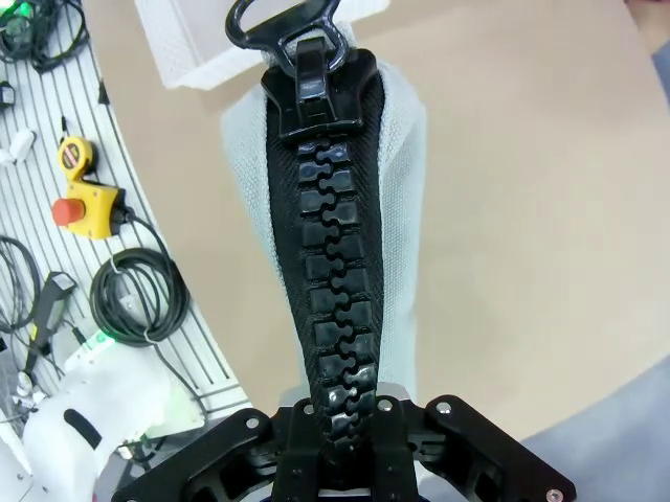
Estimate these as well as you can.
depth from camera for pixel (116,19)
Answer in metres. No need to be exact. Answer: about 0.32 m
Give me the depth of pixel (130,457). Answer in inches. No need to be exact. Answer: about 21 in
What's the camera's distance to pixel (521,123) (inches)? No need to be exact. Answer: about 13 in
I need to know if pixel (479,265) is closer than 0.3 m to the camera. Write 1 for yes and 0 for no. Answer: 0
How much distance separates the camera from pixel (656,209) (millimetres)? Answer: about 328 mm
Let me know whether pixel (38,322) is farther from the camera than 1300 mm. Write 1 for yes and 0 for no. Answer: 0
